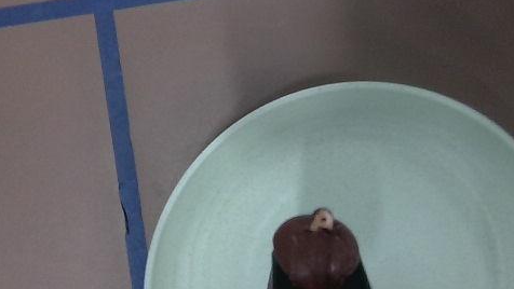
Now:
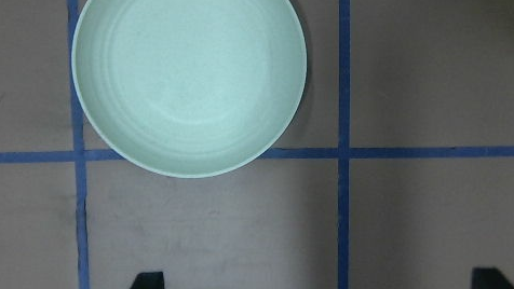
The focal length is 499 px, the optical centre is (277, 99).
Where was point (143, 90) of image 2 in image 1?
out of view
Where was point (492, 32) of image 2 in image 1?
out of view
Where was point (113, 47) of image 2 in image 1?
[214, 270]
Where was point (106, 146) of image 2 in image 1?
out of view
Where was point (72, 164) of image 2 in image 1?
out of view
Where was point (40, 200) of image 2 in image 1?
out of view
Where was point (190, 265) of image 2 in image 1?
out of view
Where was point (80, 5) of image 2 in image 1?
[146, 202]
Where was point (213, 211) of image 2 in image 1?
out of view
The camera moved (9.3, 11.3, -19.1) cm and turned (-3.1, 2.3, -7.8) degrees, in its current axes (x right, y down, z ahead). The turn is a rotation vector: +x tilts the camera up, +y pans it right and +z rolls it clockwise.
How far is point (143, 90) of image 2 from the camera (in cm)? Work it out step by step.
In image 1: out of view, so can't triangulate
Estimated depth ≈ 45.0 cm
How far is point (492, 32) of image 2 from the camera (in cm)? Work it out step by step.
In image 1: out of view, so can't triangulate
Estimated depth ≈ 45.0 cm
